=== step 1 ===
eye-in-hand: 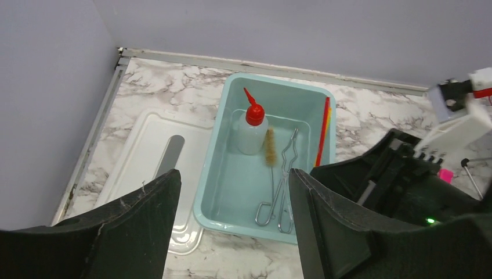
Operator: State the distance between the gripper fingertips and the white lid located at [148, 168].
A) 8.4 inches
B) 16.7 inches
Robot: B
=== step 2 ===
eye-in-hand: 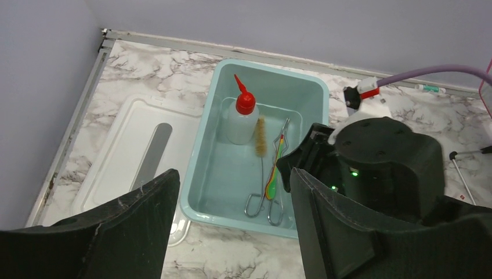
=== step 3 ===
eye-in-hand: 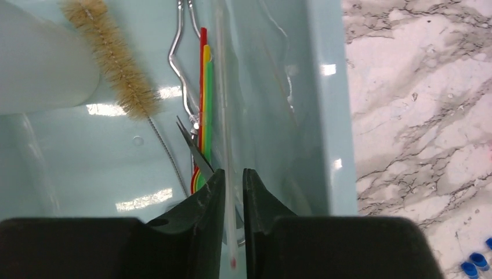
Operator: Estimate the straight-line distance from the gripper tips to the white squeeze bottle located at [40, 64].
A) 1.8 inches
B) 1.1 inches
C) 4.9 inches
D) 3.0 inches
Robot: C
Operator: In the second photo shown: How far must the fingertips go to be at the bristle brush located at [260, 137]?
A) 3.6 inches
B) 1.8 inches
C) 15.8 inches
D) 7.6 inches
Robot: C
